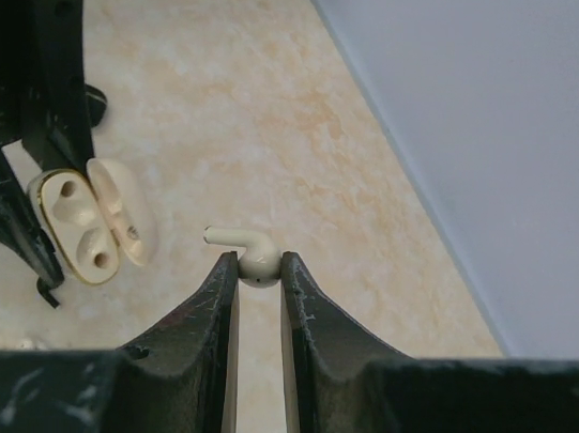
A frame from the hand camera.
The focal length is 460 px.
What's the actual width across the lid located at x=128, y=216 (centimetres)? 2.0 centimetres wide.
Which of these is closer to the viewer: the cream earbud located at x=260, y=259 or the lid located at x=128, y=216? The cream earbud, by the look of it.
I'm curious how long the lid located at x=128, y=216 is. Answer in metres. 0.048 metres, roughly.
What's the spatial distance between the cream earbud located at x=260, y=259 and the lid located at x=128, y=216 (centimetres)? 7.8 centimetres
